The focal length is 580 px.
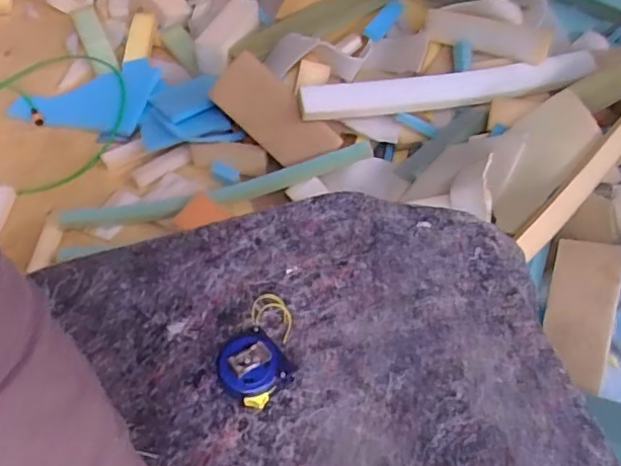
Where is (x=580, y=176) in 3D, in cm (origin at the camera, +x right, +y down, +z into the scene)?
(50.2, -10.4, 107.6)

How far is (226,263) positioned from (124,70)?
126.9 centimetres

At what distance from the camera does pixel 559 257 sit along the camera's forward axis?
102.5cm

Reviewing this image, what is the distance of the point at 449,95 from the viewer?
1326 mm

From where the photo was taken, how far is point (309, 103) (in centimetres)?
133.7

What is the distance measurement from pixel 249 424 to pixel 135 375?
110 millimetres

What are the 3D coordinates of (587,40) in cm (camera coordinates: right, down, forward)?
(61.4, -42.9, 128.7)

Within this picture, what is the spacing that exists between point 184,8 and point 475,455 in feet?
5.573

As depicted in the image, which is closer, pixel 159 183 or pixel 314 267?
pixel 314 267

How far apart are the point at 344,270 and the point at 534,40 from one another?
3.194 ft

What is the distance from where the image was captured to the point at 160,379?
49.7cm

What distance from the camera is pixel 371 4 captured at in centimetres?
141.4

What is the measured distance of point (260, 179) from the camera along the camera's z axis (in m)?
1.374

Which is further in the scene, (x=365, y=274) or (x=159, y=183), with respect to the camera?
(x=159, y=183)

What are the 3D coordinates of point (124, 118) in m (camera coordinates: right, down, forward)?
(-0.507, -0.312, 1.576)

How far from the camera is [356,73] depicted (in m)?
1.406

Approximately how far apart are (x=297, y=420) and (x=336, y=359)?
63mm

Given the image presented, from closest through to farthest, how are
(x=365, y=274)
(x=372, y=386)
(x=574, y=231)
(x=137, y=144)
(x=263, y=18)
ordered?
(x=372, y=386) < (x=365, y=274) < (x=574, y=231) < (x=137, y=144) < (x=263, y=18)

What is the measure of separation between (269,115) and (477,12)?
0.528 metres

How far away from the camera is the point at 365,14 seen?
1.449 meters

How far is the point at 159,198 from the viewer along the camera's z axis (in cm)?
145.0

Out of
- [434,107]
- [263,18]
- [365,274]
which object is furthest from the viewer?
[263,18]
